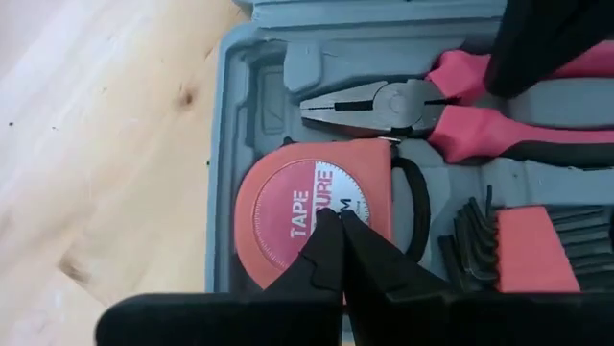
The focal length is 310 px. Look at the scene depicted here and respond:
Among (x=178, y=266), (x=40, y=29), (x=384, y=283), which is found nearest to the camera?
(x=384, y=283)

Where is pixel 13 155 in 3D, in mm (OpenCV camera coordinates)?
(-135, -10, 141)

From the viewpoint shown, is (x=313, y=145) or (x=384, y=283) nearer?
(x=384, y=283)

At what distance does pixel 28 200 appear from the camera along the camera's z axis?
0.137 metres

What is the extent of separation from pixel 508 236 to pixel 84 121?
0.176 m

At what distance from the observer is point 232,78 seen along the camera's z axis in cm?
11.7

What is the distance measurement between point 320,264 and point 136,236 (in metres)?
0.097

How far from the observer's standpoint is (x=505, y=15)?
9.1 centimetres

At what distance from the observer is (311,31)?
4.35 inches

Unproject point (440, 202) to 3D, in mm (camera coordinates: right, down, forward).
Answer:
(46, 9, 108)

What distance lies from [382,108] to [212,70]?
0.254 ft

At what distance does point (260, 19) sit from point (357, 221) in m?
0.078

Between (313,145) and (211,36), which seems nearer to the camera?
(313,145)

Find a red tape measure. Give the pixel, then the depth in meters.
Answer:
[287,208], 0.106 meters

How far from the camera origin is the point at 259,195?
0.108 m

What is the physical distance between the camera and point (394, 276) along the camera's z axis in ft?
0.209

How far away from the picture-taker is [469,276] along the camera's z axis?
102mm

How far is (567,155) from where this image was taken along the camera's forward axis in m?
0.099
